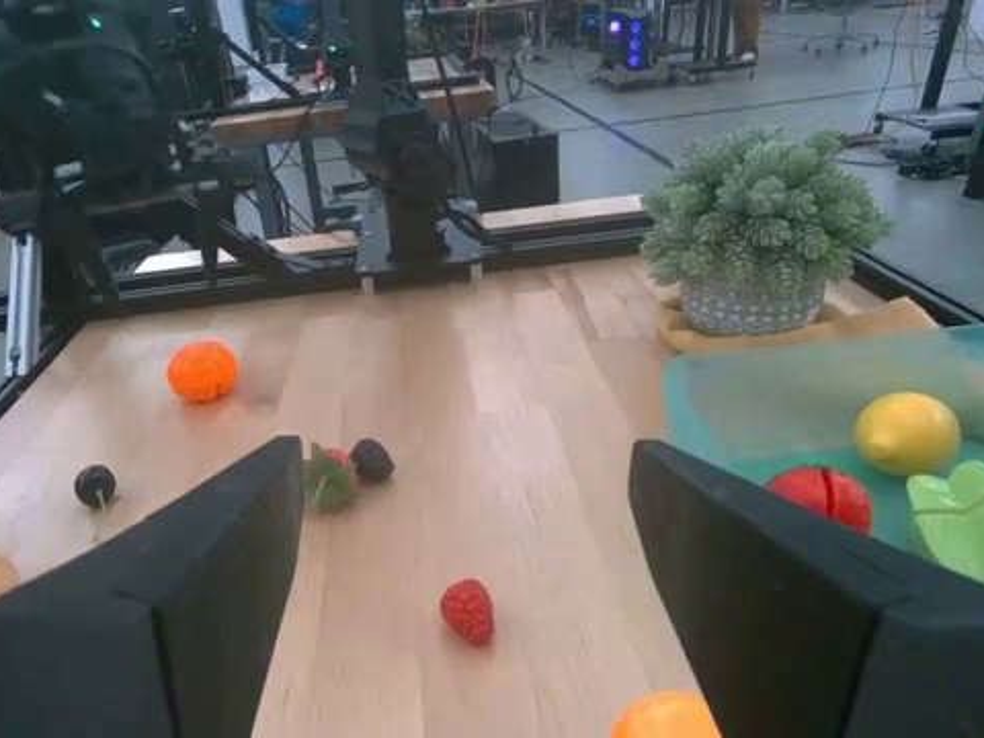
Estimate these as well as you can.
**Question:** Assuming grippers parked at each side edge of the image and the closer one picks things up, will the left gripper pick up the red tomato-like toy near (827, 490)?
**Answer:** no

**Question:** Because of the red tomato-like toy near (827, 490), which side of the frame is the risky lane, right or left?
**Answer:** right

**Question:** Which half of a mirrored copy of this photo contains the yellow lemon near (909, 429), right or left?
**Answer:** left

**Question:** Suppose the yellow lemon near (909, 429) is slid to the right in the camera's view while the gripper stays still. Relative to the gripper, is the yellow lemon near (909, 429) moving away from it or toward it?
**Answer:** away from it

